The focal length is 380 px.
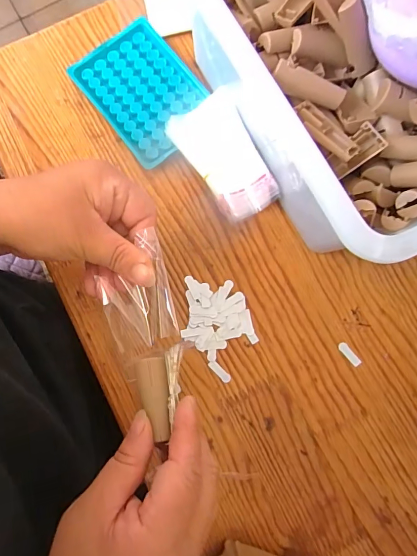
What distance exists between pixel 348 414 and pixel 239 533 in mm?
132

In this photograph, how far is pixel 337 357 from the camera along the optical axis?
1.121 ft

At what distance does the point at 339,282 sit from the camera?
1.161 feet

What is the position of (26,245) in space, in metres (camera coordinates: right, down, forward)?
(-0.114, -0.020, 0.219)

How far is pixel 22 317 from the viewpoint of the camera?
0.338 meters

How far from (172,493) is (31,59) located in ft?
1.325

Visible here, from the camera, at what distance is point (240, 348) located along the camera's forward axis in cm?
33.3

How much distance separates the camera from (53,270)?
323 mm

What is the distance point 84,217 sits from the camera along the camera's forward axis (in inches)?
8.72

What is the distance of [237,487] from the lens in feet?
1.020

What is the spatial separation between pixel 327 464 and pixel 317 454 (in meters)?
0.011

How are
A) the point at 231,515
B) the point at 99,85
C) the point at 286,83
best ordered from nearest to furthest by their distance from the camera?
the point at 286,83 < the point at 231,515 < the point at 99,85

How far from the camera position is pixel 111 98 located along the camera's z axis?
357mm

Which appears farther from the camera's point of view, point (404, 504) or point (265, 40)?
point (404, 504)

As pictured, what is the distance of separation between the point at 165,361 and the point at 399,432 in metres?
0.220

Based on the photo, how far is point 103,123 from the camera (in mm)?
355

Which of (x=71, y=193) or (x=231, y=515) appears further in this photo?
(x=231, y=515)

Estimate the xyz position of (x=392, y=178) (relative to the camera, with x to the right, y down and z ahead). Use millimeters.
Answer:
(121, -67, 279)

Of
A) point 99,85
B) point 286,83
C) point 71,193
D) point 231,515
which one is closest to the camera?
point 71,193

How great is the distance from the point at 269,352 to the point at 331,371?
2.12 inches

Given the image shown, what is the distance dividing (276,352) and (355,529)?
15.0cm

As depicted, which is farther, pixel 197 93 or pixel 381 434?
pixel 197 93

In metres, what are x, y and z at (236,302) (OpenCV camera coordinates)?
(0.021, 0.023, 0.338)
